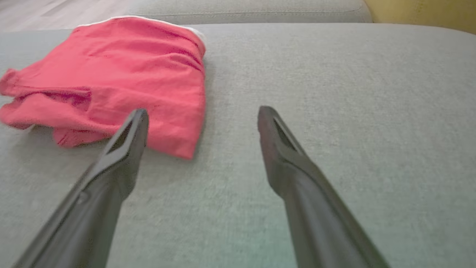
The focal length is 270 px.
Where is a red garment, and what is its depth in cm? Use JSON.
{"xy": [124, 67], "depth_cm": 23.5}
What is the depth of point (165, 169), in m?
0.189
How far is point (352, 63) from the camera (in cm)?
28.1
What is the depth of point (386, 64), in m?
0.279
